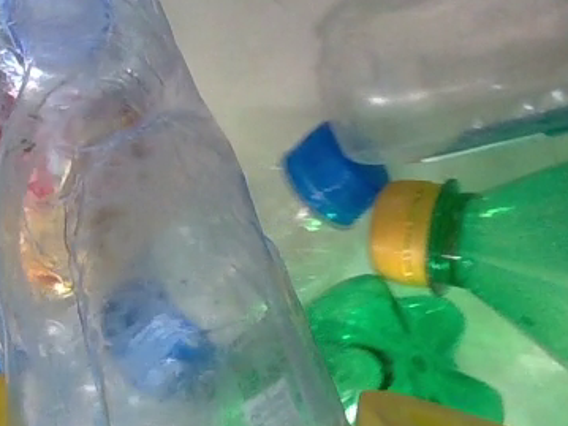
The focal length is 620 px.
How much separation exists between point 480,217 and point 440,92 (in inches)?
1.29

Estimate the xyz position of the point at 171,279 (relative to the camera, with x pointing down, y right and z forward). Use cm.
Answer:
(0.9, -1.6, 8.7)

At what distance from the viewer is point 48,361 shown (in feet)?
0.271

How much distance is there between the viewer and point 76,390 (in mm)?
80

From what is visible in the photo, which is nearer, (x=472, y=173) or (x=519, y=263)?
(x=519, y=263)

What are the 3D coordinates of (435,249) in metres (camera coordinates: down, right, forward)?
(0.009, 0.038, 0.167)

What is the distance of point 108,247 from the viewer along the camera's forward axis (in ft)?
0.284

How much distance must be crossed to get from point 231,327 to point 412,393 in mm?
99

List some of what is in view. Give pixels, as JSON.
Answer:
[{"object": "clear bottle", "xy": [121, 211]}]

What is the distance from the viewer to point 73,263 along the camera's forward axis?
8.6 centimetres

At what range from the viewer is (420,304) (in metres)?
0.183

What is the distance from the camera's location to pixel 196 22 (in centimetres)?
23.7

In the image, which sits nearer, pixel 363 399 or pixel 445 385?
pixel 363 399

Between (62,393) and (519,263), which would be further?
(519,263)

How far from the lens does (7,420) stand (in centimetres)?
7.5

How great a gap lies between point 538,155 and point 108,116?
135 millimetres

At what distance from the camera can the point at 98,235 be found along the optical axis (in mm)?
87

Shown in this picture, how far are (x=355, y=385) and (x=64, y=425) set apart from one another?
101 mm
